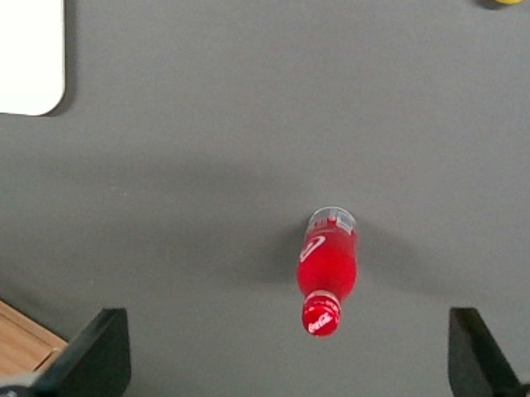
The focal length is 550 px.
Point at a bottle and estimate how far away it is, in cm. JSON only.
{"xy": [327, 262], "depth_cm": 43.9}
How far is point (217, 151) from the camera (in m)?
0.566
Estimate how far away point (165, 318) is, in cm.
60.1
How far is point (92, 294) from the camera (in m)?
0.600
